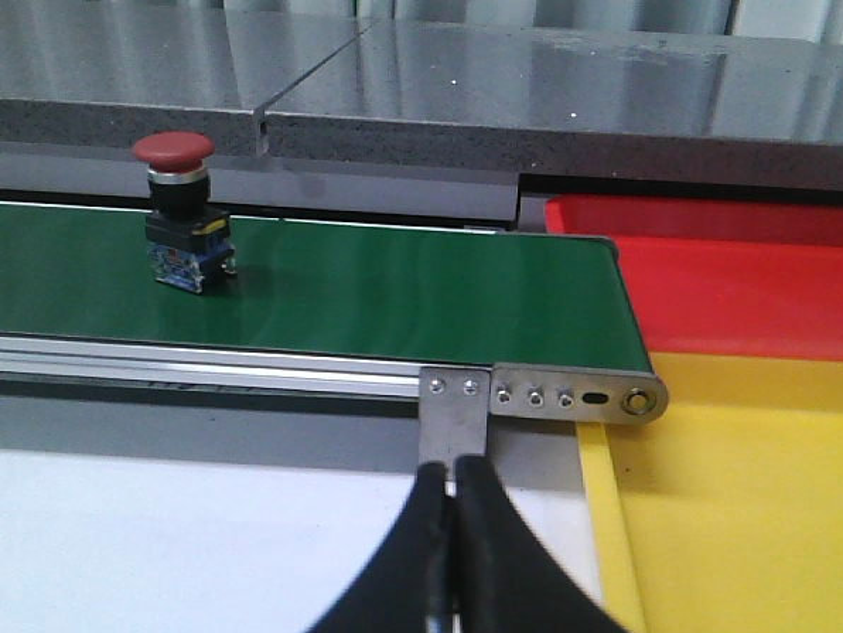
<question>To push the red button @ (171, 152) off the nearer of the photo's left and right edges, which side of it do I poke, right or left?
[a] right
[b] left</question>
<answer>a</answer>
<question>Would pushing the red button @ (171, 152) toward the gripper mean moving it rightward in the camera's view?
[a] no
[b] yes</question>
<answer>b</answer>
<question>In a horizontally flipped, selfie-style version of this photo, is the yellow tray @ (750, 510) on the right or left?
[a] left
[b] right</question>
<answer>a</answer>
